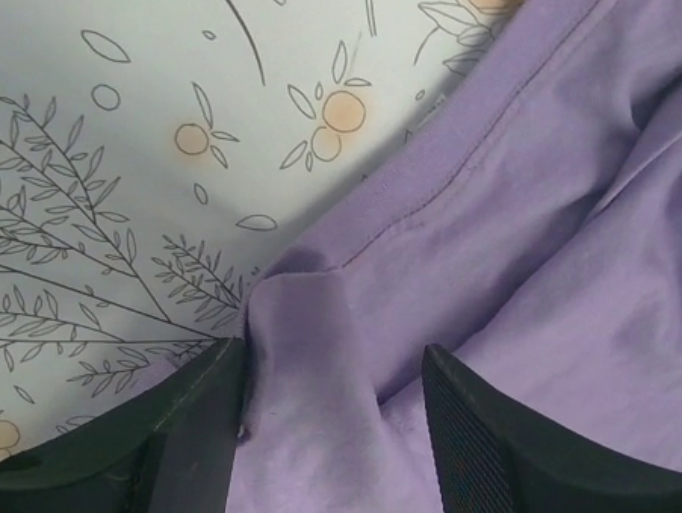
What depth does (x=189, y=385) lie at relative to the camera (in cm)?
10.7

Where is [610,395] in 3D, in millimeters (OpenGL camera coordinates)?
(111, -57, -242)

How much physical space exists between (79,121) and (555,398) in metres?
0.190

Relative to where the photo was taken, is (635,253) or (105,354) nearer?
(105,354)

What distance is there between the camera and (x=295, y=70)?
0.156 meters

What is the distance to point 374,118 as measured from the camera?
170 millimetres

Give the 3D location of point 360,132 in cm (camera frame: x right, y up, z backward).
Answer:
(0.6, 3.5, -17.0)

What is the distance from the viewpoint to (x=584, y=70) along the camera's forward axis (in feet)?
0.604

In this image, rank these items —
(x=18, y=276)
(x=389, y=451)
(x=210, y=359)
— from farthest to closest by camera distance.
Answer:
1. (x=389, y=451)
2. (x=18, y=276)
3. (x=210, y=359)

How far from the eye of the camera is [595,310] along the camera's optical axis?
0.666ft

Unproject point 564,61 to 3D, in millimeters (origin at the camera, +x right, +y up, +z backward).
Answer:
(68, 59, -182)

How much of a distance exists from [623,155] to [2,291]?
0.624 feet

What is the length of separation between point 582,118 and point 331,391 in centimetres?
11.9

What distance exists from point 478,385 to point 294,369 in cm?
7.3

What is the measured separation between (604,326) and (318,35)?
5.64 inches

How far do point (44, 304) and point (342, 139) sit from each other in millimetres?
91

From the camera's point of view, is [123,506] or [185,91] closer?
[123,506]

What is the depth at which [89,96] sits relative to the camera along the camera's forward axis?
0.459ft

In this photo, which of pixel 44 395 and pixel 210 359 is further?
pixel 44 395

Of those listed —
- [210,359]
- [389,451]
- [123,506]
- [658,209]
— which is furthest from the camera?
[658,209]

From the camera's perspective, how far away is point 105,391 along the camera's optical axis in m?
0.167

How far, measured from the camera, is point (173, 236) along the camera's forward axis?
6.27 inches

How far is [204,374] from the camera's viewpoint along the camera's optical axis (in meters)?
0.113
